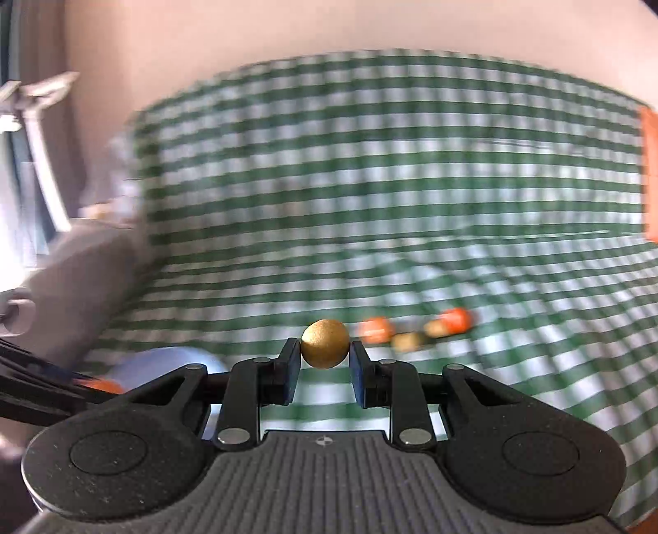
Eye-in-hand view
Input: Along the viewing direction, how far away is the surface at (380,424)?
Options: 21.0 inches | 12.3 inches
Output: 12.3 inches
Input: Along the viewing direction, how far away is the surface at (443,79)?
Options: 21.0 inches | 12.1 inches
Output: 21.0 inches
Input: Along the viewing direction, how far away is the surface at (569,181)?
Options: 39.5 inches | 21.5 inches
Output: 21.5 inches
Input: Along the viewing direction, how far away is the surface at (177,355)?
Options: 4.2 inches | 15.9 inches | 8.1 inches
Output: 15.9 inches
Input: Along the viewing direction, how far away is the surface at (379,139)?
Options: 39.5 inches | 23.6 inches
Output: 23.6 inches
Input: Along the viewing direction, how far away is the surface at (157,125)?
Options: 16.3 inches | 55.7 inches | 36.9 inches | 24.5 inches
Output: 24.5 inches
